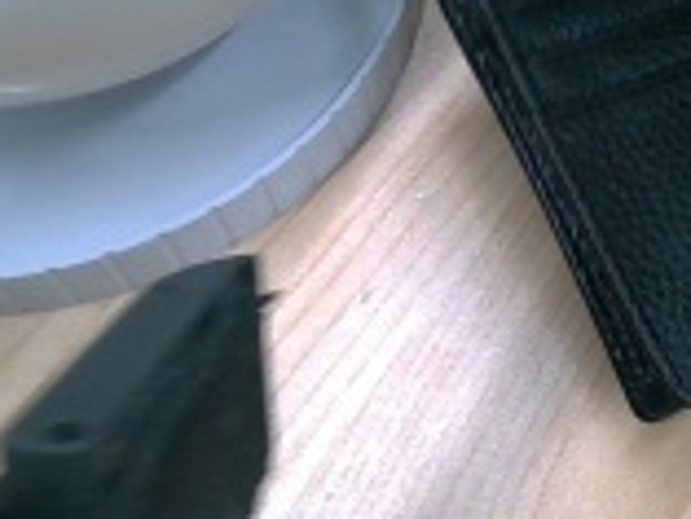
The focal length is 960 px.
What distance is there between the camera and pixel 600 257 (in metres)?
0.162

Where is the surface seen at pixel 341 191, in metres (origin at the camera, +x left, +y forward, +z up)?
(0.000, 0.196, 0.014)

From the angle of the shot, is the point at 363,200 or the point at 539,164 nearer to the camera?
the point at 539,164

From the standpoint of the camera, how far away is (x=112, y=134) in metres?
0.193

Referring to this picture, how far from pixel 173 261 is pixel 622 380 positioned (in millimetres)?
87

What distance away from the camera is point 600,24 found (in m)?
0.174

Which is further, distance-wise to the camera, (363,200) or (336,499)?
(363,200)

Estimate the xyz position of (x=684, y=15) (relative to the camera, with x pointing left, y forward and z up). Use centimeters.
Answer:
(-6.5, 17.6, 4.7)

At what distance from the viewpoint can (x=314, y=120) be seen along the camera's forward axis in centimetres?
18.9

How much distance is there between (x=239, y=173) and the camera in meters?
0.187

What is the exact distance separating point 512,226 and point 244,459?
107mm

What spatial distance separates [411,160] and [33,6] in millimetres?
83

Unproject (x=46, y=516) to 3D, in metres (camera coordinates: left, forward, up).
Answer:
(0.020, 0.070, -0.018)

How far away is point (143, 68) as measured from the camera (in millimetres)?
162

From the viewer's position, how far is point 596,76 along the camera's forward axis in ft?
0.561

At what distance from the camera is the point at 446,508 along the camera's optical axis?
168 millimetres

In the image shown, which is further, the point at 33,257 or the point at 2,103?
the point at 33,257

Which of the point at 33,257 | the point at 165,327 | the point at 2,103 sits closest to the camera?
the point at 165,327

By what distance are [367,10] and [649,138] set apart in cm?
6.6

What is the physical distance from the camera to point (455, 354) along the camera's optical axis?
180 mm

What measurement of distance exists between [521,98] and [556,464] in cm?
6.6

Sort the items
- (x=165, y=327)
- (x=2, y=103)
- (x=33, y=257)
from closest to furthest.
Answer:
1. (x=165, y=327)
2. (x=2, y=103)
3. (x=33, y=257)

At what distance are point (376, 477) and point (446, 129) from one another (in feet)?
0.241
